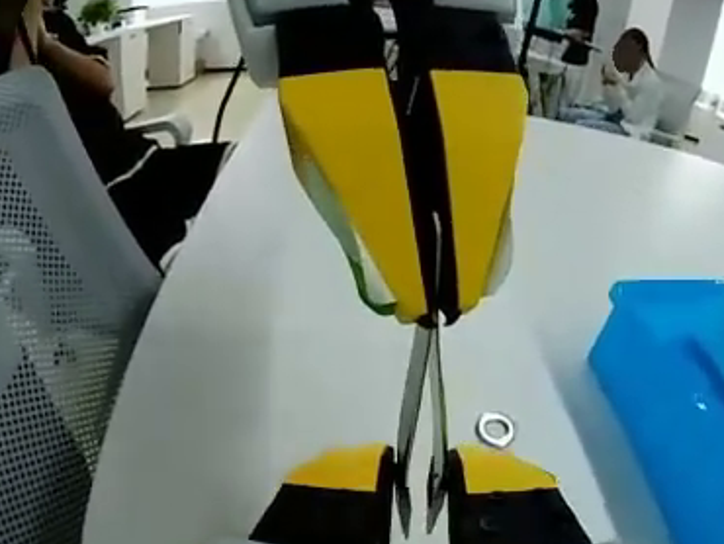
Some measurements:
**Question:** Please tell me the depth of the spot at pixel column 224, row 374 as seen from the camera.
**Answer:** ~7.7 inches.

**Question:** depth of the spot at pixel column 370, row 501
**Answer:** ~3.0 inches.

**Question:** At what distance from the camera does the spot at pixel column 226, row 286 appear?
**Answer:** ~9.7 inches.

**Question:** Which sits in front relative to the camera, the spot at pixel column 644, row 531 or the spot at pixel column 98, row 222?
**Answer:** The spot at pixel column 644, row 531.

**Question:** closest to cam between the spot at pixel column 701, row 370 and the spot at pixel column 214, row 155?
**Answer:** The spot at pixel column 701, row 370.

